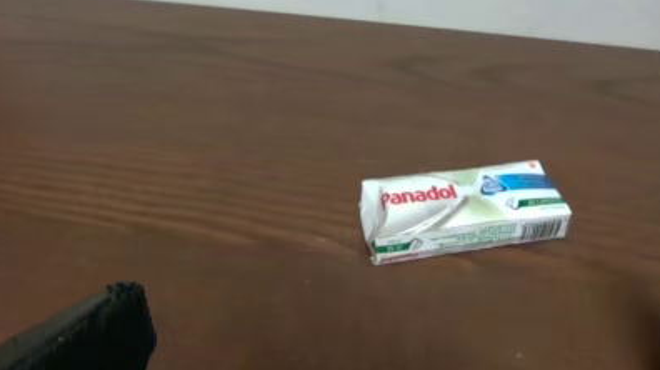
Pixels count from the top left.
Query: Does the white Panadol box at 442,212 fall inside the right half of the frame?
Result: yes
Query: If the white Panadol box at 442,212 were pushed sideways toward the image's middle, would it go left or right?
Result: left
